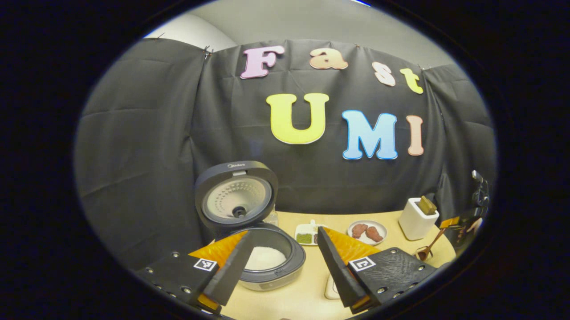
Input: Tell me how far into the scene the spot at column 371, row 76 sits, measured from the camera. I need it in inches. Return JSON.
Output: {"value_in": 25}
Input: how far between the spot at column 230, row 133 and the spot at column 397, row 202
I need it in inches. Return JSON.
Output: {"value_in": 51}
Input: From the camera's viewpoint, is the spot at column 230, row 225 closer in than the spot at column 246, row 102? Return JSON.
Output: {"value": true}
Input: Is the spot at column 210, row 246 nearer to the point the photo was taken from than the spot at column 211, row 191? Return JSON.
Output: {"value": true}
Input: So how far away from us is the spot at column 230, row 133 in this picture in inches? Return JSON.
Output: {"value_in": 33}
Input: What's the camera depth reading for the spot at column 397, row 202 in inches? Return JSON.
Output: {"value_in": 30}
